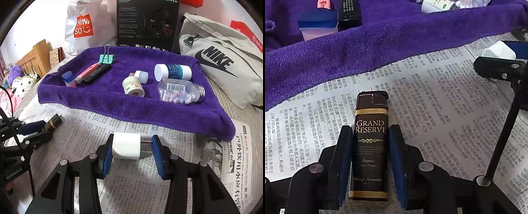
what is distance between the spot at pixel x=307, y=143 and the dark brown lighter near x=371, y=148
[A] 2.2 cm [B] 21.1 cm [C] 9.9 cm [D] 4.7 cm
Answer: D
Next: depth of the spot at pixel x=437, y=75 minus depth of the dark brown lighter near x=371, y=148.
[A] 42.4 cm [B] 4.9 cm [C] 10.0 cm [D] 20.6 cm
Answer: B
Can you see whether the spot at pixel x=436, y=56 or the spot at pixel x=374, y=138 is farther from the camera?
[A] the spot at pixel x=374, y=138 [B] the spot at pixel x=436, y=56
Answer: B
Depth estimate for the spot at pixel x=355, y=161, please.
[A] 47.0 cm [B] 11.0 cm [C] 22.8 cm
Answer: B
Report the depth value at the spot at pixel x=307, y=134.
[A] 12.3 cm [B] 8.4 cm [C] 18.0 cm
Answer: A
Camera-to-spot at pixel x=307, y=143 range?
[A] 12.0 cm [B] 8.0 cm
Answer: A
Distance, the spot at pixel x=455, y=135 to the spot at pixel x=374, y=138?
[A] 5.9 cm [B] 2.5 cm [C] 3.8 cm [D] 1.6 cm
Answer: A
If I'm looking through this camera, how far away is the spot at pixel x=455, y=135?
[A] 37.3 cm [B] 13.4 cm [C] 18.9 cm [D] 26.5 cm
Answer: B
